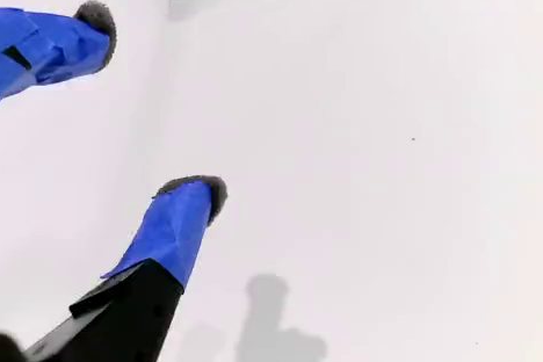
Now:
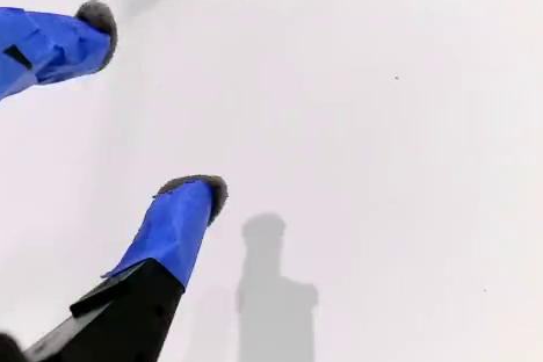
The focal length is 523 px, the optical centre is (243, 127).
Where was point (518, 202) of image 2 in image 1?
[509, 270]
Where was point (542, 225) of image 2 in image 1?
[528, 293]
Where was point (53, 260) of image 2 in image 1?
[66, 268]
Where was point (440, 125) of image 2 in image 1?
[446, 192]
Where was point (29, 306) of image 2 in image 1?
[38, 309]
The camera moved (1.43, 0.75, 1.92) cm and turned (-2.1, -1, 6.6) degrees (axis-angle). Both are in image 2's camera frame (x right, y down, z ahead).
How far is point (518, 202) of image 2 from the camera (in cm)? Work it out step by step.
Same point in image 1: (509, 270)
Lens distortion: small
Without the rotation = (509, 270) rotated by (2.1, 1, -6.6) degrees = (532, 219)
Disparity in y = 219 - 202 = 17 px
Pixels from centre = 219 - 127 = 92 px
Depth = (focal length * move down - pixels from centre * move ahead) / disparity = (523 * 0.75 - 92 * 1.92) / 17 = (392.25 - 176.64) / 17 = 215.61 / 17 = 12.7 cm
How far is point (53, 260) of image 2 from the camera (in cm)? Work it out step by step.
Same point in image 1: (66, 268)
Lens distortion: small
Without the rotation = (66, 268) rotated by (2.1, 1, -6.6) degrees = (94, 265)
Disparity in x = 94 - 53 = 41 px
Pixels from centre = 94 - 243 = -149 px
Depth = (focal length * move right - pixels from centre * move ahead) / disparity = (523 * 1.43 - (-149) * 1.92) / 41 = (747.89 - (-286.08)) / 41 = 1033.97 / 41 = 25.2 cm
